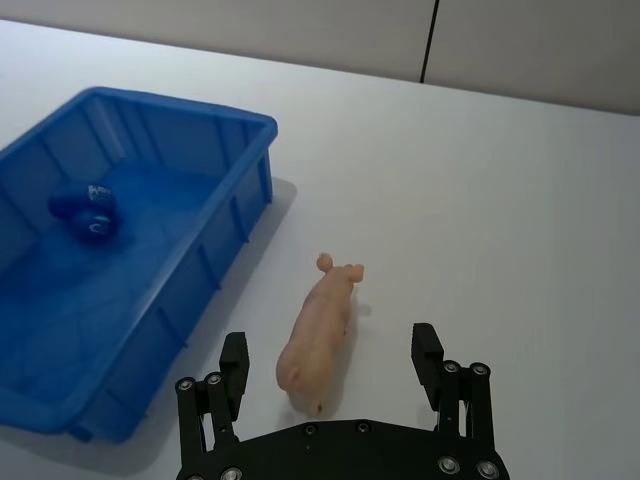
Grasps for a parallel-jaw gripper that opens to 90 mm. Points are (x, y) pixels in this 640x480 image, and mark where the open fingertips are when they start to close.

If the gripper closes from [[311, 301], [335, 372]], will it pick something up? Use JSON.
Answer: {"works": false, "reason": "too_narrow"}

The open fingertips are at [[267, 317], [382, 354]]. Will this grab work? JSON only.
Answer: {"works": true}

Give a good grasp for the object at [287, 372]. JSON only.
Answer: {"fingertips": [[285, 323], [362, 346]]}

